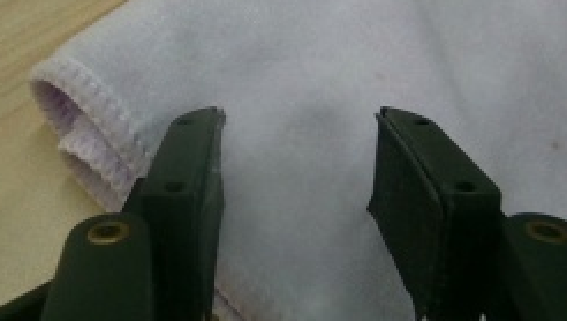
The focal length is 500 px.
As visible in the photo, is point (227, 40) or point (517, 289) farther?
point (227, 40)

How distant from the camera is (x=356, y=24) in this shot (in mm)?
142

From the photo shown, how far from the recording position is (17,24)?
0.121 metres

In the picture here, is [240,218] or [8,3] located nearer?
[240,218]

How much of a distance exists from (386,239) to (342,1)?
0.079m

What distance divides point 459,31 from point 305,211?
0.098 metres

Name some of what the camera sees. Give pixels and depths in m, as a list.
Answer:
- towel [455,24]: 0.165 m

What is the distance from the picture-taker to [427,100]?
137 millimetres

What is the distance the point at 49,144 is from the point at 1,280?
0.029m

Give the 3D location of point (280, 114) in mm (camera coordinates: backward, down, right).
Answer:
(-112, -10, -1)

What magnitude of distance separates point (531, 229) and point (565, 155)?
9.3cm

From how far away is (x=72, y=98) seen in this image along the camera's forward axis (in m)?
0.092

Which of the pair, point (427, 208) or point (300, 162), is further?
point (300, 162)

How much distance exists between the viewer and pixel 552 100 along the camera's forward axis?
163 millimetres

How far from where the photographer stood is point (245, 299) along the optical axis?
89 mm

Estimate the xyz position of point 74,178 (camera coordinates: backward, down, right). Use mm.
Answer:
(-98, 4, -42)

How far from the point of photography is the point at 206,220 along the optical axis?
76 mm

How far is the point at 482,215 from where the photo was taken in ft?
0.237
